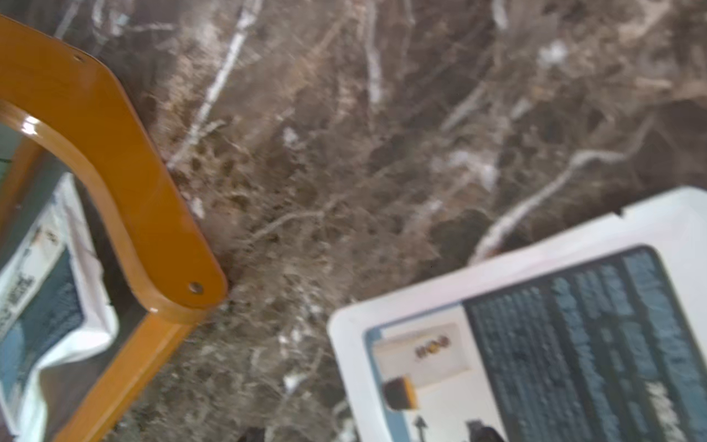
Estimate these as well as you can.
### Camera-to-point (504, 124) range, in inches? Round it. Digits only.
5

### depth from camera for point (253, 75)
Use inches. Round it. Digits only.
8

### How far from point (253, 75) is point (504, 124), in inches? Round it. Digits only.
5

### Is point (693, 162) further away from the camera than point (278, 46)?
nope

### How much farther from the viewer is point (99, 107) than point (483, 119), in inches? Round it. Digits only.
3

